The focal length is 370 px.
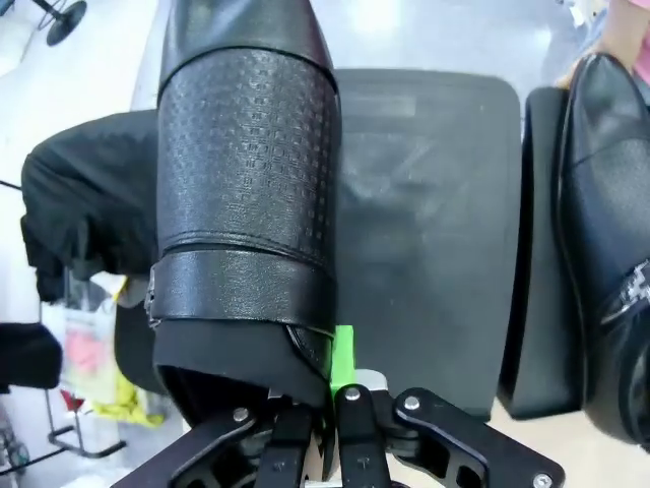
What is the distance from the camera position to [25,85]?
5.055 feet

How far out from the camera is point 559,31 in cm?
113.6

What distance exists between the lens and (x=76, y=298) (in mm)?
1203

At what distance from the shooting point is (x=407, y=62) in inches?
47.76

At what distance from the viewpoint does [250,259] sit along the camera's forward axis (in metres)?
0.101

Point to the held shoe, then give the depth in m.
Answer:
(243,184), 0.103 m

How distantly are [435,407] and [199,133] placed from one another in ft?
0.354

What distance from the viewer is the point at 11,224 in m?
1.498

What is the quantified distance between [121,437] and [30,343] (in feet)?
1.998

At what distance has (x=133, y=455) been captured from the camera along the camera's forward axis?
51.35 inches

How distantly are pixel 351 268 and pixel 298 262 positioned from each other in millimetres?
141

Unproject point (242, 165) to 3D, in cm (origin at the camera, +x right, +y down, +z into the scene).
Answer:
(-2.4, -2.4, 10.3)

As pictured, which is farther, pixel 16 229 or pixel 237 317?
pixel 16 229

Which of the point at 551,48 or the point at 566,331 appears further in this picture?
the point at 551,48

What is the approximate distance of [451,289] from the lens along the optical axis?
0.240m

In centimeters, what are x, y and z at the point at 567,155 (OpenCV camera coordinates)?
(16.1, -6.3, 20.4)

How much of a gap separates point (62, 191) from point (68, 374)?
98.3 centimetres
